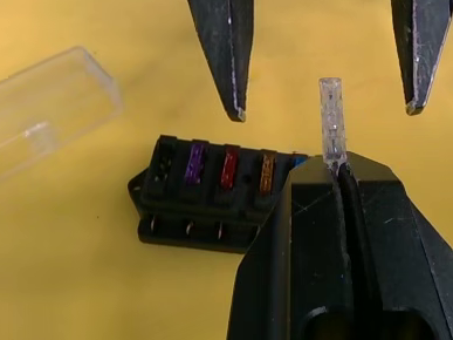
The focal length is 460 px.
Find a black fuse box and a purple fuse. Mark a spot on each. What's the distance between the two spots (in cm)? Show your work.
Black fuse box: at (204, 195), depth ≈ 20.1 cm
Purple fuse: at (193, 168), depth ≈ 20.3 cm
Difference in the image plane ≈ 1.3 cm
Depth difference = 20.3 − 20.1 = 0.2 cm
Total distance = √(difference in the image plane² + depth difference²) = √(1.3² + 0.2²) = 1.3 cm
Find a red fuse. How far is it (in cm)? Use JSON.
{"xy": [231, 160], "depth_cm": 20.7}
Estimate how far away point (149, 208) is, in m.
0.20
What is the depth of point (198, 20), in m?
0.10
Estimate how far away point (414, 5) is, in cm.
9.8
